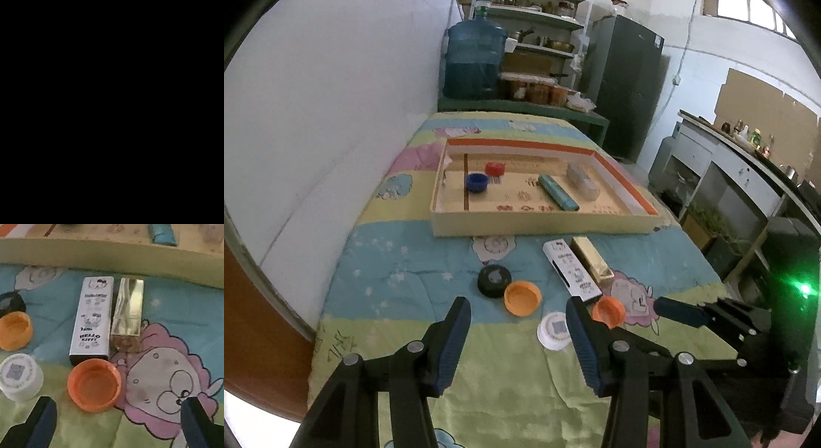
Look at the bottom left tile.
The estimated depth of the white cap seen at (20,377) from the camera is 14.7 cm.
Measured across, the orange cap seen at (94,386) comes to 3.2 cm.
